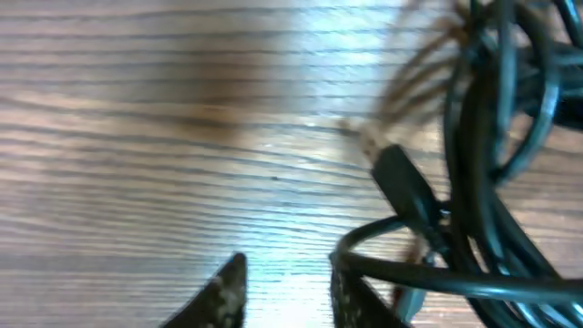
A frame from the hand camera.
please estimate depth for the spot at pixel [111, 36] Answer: Estimated at 0.11 m.
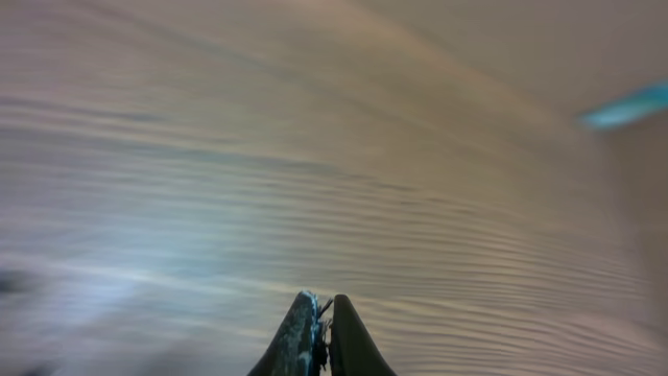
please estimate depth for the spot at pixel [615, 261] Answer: Estimated at 0.54 m.
